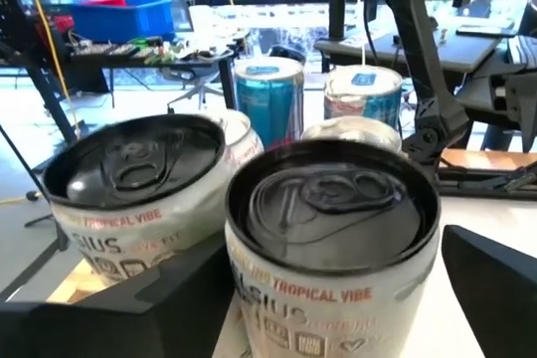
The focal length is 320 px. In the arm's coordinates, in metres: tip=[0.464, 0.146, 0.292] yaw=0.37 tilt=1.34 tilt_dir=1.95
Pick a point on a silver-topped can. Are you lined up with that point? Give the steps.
Silver-topped can: at (363, 94)
Going straight down, the gripper lands: below the picture
Gap right in the picture ≈ 0.024 m
Gap up in the picture ≈ 0.117 m
Picture right, in the arm's axes = (cos(yaw), sin(yaw)) = (cos(0.37), sin(0.37)) = (0.932, 0.362)
Picture up, in the arm's axes = (-sin(yaw), cos(yaw)) = (-0.362, 0.932)
Move = gap right × picture right + gap up × picture up = 0.024 × (0.932, 0.362) + 0.117 × (-0.362, 0.932) = (-0.020, 0.118) m
New position = tip + move = (0.464, 0.146) + (-0.020, 0.118) = (0.444, 0.264) m
Length of the move = √((-0.020)² + 0.118²) = 0.120 m
Lined up (within 0.02 m)? 0.120 ≥ 0.02, so no
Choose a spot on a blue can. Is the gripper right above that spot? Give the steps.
Blue can: at (268, 91)
Going straight down, the gripper lands: below the picture
Gap right in the picture ≈ -0.038 m
Gap up in the picture ≈ 0.141 m
Picture right, in the arm's axes = (cos(yaw), sin(yaw)) = (cos(0.37), sin(0.37)) = (0.932, 0.362)
Picture up, in the arm's axes = (-sin(yaw), cos(yaw)) = (-0.362, 0.932)
Move = gap right × picture right + gap up × picture up = -0.038 × (0.932, 0.362) + 0.141 × (-0.362, 0.932) = (-0.086, 0.118) m
New position = tip + move = (0.464, 0.146) + (-0.086, 0.118) = (0.378, 0.264) m
Length of the move = √((-0.086)² + 0.118²) = 0.146 m
Lined up (within 0.02 m)? 0.146 ≥ 0.02, so no
